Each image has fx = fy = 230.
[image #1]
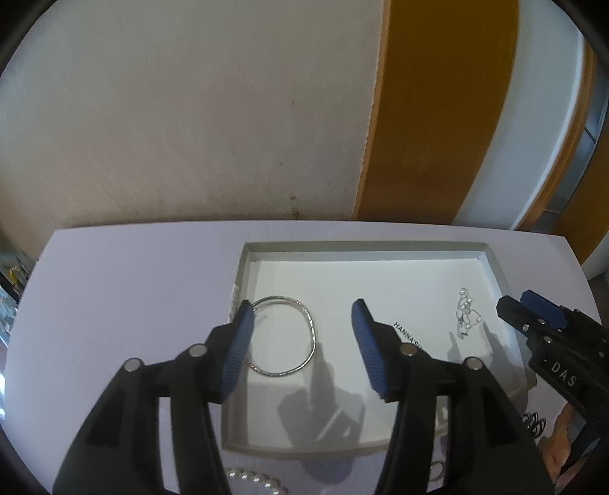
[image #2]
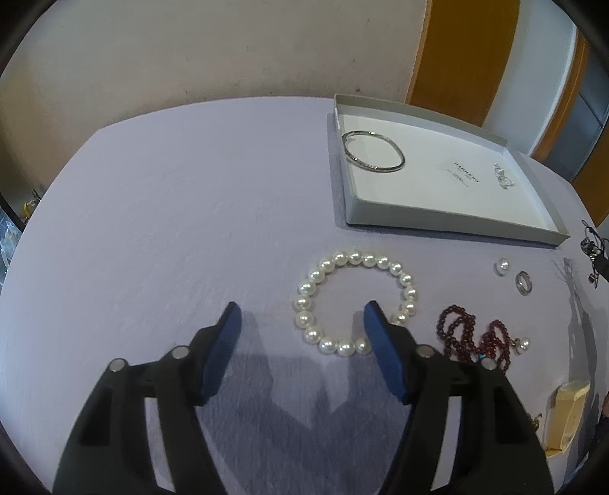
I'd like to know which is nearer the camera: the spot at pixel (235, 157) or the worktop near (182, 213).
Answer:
the worktop near (182, 213)
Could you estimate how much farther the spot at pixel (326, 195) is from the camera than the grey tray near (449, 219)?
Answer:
3.4 cm
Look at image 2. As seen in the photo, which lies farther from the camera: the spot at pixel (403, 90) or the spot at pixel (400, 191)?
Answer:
the spot at pixel (403, 90)
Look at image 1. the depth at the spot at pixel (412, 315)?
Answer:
20.9 cm
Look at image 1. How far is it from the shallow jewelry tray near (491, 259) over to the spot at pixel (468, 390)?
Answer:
26.0 cm
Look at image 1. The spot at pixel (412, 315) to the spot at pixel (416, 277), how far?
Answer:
4.7 cm
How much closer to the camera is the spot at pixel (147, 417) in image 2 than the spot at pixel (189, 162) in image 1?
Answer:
16.5 cm
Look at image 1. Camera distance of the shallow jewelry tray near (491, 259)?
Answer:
22.9 cm
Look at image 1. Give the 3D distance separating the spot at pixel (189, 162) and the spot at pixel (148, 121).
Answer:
8.0 cm
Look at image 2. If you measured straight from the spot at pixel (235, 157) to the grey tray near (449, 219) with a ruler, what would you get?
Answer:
19.6 cm
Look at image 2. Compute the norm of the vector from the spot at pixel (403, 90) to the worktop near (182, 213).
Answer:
37.2 cm
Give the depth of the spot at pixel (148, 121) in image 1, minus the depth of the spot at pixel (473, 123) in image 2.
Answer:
-10.0 cm
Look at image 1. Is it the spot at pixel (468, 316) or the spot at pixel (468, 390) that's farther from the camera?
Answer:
the spot at pixel (468, 316)
